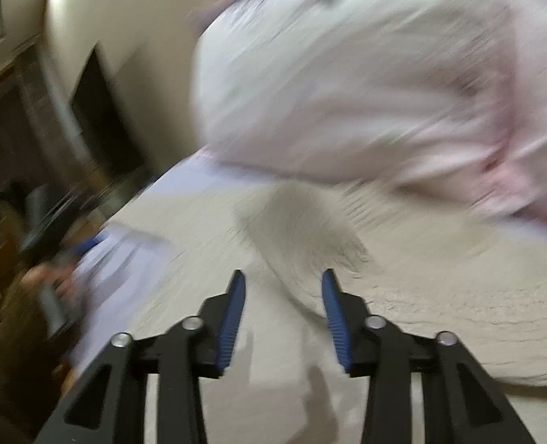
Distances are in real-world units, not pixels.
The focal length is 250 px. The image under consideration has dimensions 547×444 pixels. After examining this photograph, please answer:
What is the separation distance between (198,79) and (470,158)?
44.9 cm

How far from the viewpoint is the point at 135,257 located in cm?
34.9

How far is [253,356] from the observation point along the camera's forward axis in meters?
0.183

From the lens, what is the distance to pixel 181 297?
25.2cm

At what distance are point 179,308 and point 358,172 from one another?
0.254m

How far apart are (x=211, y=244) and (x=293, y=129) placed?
17.8 centimetres

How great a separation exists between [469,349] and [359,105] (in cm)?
25.1

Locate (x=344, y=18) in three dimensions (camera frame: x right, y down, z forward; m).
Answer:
(0.072, -0.215, 0.181)

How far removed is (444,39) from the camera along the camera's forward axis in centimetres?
14.2

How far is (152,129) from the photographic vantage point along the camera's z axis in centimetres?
78.5

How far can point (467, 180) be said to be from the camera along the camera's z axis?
19.2cm

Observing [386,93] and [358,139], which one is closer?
[386,93]

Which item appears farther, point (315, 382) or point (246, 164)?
point (246, 164)

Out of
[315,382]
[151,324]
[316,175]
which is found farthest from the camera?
[316,175]

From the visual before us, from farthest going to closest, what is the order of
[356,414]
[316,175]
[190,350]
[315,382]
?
1. [316,175]
2. [315,382]
3. [356,414]
4. [190,350]

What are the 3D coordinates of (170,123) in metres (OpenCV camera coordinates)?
(-0.357, -0.337, 0.739)

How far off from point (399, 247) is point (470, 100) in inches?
6.89

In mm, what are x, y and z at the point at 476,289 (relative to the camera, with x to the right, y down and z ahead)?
(177, 61, 153)

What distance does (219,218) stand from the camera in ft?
1.134

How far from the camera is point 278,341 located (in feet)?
0.616

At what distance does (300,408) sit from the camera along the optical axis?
139 mm

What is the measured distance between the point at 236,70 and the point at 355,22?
0.616ft

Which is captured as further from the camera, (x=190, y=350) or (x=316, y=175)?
(x=316, y=175)
